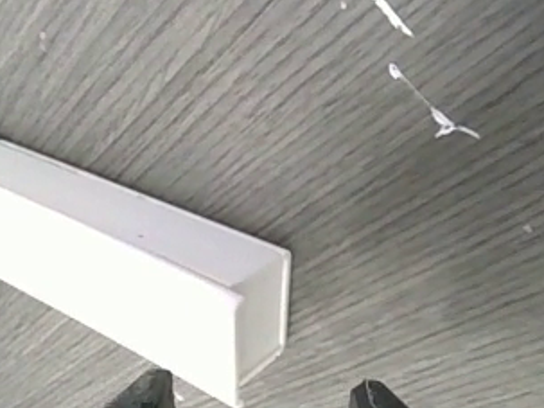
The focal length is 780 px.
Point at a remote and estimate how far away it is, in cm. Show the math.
Location: (69, 252)
Opposite edges: (29, 294), (93, 175)
Size in pixels = sqrt((93 - 29)^2 + (294 - 175)^2) = 135 px
Physical size ≈ 3.5 cm
Distance from the camera = focal length * physical size / size in pixels = 780 * 3.5 / 135 = 20.2 cm
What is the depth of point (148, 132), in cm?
18.9
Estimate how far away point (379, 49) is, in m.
0.14
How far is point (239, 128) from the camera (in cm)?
17.1
